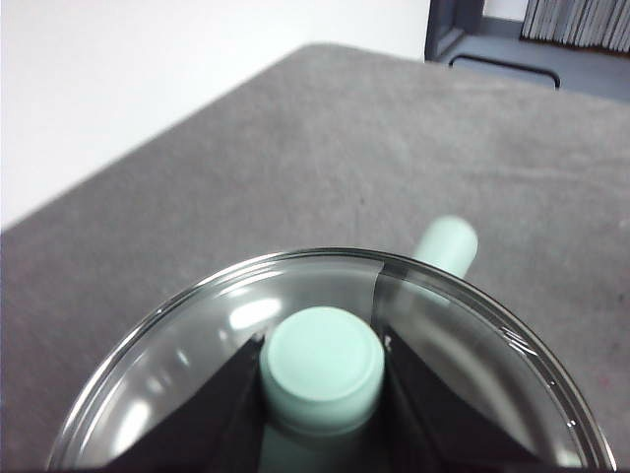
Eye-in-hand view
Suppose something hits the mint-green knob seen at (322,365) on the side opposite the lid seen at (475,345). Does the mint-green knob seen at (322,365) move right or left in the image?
right
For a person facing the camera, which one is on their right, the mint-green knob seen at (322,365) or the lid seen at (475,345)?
the mint-green knob
